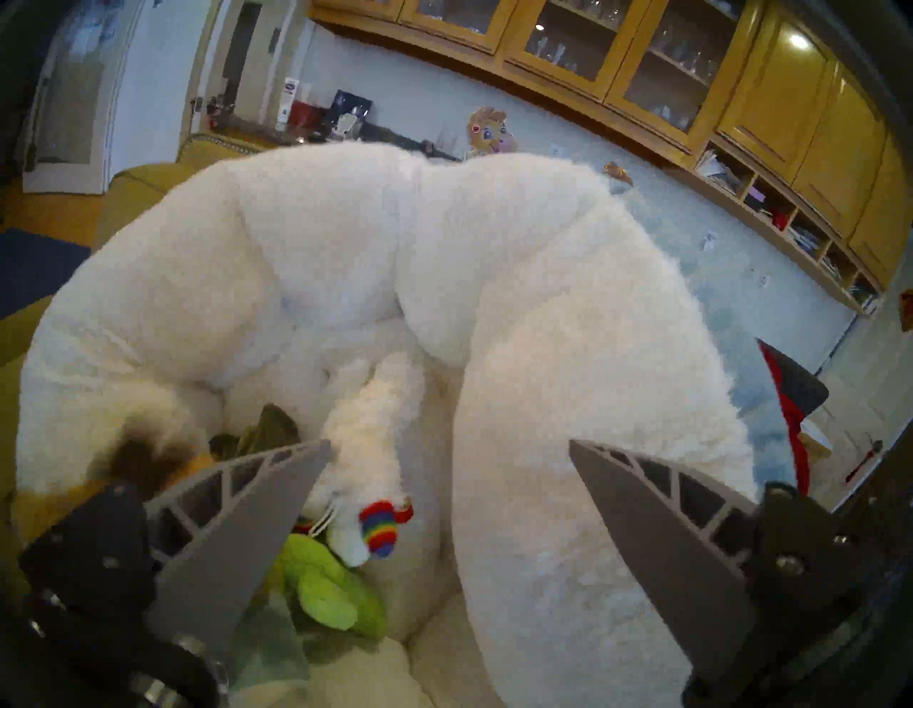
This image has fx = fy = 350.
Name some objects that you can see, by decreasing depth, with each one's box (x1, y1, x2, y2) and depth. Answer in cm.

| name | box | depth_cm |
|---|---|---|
| calico plush toy | [466, 107, 517, 159] | 155.4 |
| wooden wall cabinet | [399, 0, 517, 54] | 112.3 |
| wooden wall cabinet | [505, 0, 650, 101] | 111.1 |
| wooden wall cabinet | [605, 0, 762, 153] | 102.4 |
| white plush toy | [302, 353, 425, 567] | 22.2 |
| green plush toy | [270, 533, 386, 639] | 19.2 |
| white fluffy pet bed | [17, 144, 755, 708] | 16.2 |

